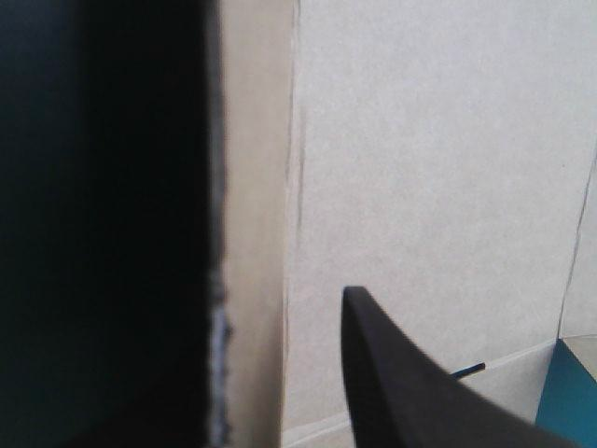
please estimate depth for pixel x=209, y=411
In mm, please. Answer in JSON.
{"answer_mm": 68}
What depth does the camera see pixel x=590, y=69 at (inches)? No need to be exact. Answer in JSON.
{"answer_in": 8}
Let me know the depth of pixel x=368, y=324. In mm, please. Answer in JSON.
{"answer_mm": 95}
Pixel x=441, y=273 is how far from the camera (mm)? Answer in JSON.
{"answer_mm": 202}
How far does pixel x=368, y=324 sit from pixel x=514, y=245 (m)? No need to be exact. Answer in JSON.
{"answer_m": 0.15}
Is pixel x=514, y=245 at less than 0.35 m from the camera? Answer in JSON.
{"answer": true}
